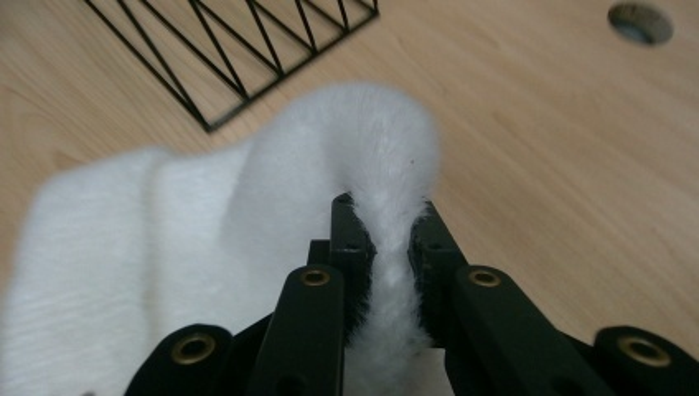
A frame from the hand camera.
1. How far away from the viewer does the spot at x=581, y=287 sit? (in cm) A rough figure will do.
20 cm.
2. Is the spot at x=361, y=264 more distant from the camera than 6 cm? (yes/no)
Yes.
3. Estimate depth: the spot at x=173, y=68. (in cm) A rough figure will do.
25 cm.
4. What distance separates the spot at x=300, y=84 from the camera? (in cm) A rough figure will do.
25 cm.
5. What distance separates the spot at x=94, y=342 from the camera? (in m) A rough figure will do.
0.17 m.
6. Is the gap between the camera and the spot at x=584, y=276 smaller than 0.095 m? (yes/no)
No.
